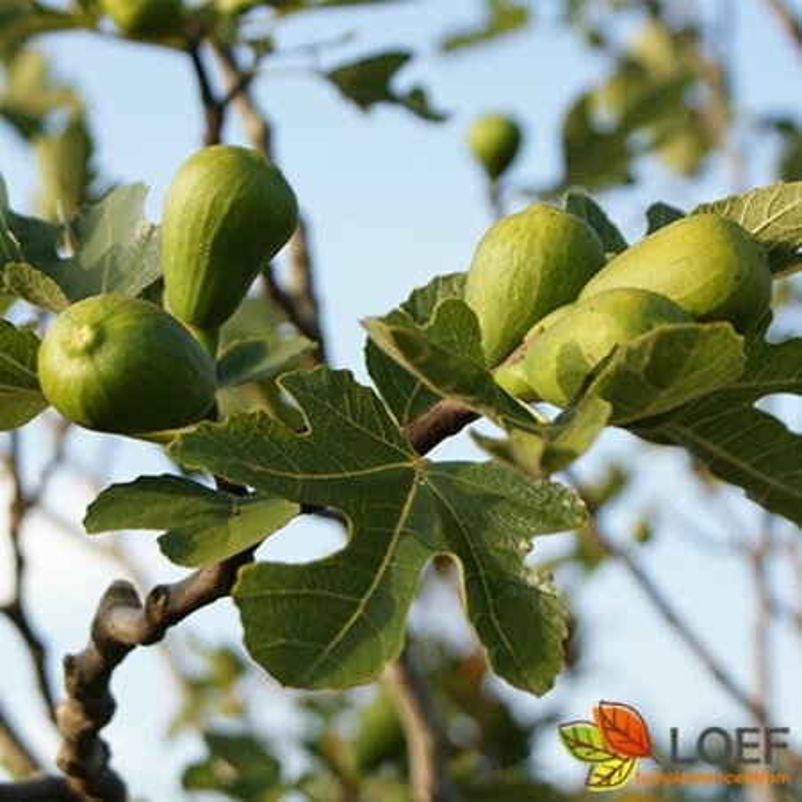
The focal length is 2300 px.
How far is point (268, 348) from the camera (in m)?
0.78
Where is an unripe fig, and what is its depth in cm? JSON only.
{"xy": [697, 270], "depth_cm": 62.2}
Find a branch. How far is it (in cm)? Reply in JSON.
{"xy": [154, 624], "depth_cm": 69.0}
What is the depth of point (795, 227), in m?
0.67
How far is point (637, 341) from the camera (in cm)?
59.0
